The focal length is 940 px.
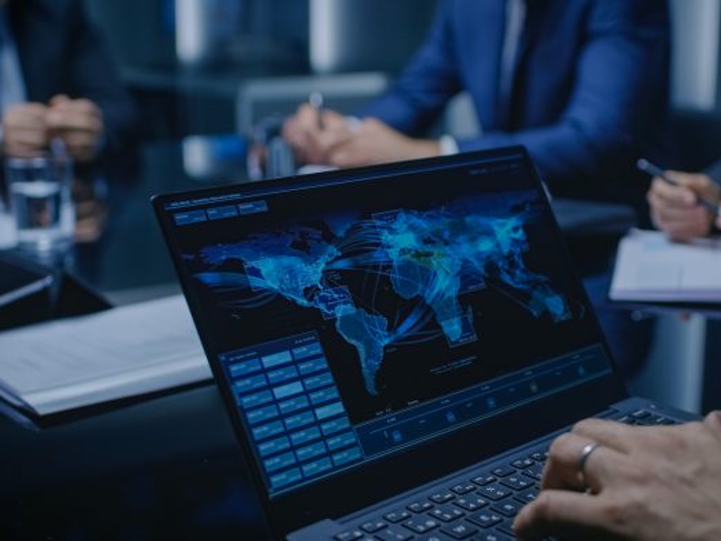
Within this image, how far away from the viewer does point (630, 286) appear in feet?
3.94

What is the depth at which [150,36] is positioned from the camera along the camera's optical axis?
4.97m

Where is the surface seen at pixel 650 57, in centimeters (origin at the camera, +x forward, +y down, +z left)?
(205, -47, -64)

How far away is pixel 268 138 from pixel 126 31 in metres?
3.42

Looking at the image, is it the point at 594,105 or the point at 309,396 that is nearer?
the point at 309,396

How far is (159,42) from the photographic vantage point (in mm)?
4966

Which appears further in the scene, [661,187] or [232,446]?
[661,187]

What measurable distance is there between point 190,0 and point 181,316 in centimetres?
390

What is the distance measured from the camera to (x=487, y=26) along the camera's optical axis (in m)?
2.21

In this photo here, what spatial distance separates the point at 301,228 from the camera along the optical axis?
70cm

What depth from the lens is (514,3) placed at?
7.05 feet

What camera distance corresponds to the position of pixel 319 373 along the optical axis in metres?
0.65

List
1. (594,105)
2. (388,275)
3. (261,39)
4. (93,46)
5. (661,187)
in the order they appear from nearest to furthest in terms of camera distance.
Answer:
(388,275) < (661,187) < (594,105) < (93,46) < (261,39)

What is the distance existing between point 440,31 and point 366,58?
2251mm

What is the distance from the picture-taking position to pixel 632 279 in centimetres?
124

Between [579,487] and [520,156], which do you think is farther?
[520,156]

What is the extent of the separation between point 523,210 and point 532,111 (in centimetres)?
141

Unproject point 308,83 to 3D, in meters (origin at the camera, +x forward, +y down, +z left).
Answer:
(4.44, -0.88, 0.25)

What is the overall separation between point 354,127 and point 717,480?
61.8 inches

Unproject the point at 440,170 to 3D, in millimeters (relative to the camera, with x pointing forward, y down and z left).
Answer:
(790, -84, -68)

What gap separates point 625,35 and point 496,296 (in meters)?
1.44

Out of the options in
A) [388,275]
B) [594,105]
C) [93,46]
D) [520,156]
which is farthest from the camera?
[93,46]

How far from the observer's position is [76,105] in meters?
2.32
